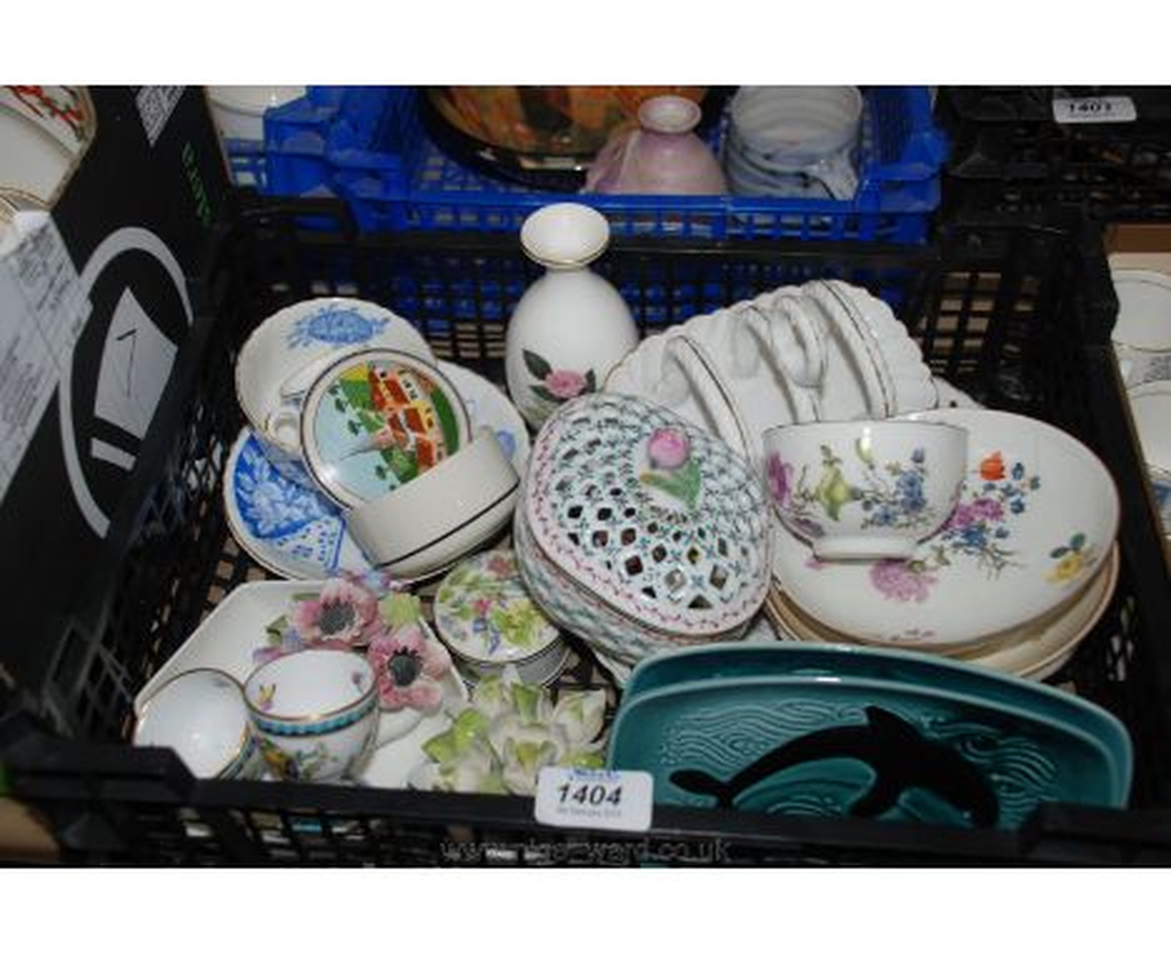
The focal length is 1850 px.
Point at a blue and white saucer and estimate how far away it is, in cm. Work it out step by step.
Location: (316, 519)
Endpoints: (236, 539), (514, 409)
Apparent span = √((514 − 236)² + (539 − 409)²) = 307 px
True span ≈ 15.9 cm
Depth = focal length × true span ÷ apparent span = 1850 × 15.9 ÷ 307 = 95.8 cm
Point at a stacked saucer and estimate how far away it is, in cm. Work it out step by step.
Location: (977, 559)
Endpoints: (786, 631), (1117, 506)
Apparent span = √((1117 − 786)² + (631 − 506)²) = 354 px
True span ≈ 17.0 cm
Depth = focal length × true span ÷ apparent span = 1850 × 17.0 ÷ 354 = 88.8 cm
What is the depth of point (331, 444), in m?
0.91
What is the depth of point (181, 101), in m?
1.02
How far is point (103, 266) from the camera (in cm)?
91.3
